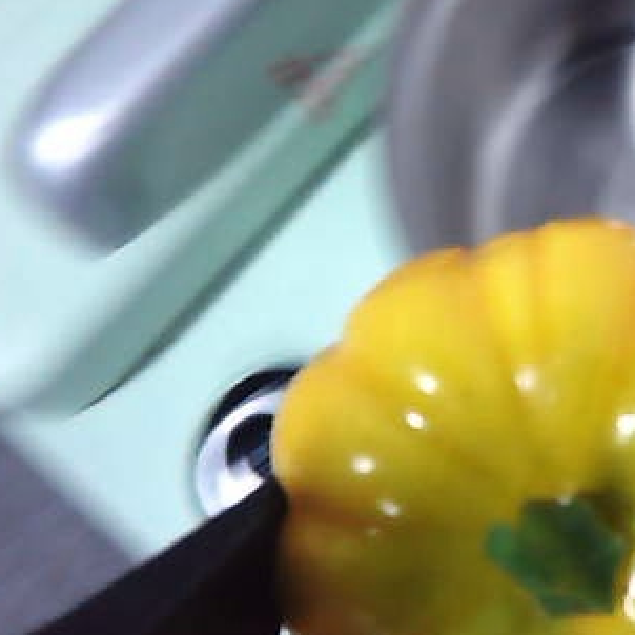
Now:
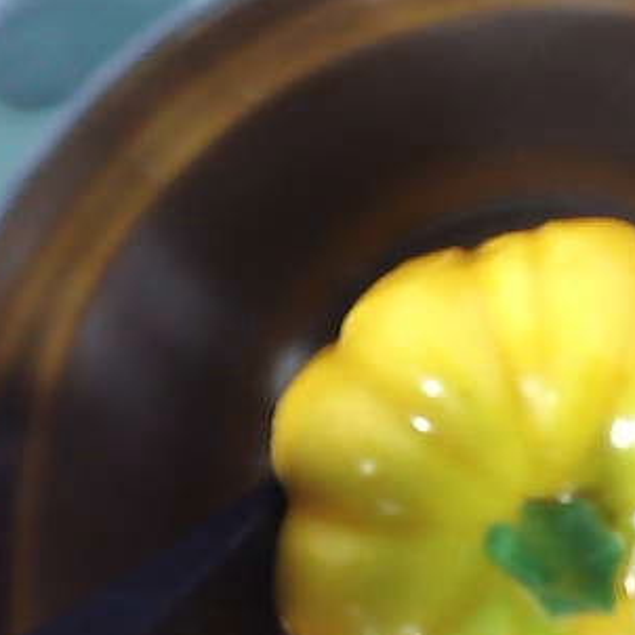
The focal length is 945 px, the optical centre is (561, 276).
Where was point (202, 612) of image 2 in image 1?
on the gripper
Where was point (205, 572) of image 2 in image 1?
on the gripper
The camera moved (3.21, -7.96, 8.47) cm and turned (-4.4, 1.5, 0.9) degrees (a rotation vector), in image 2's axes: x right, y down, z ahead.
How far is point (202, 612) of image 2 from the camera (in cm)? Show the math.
In image 1: it moves with the camera, so can't triangulate
Estimated depth ≈ 9.6 cm
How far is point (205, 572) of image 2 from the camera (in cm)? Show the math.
In image 1: it moves with the camera, so can't triangulate
Estimated depth ≈ 9.6 cm
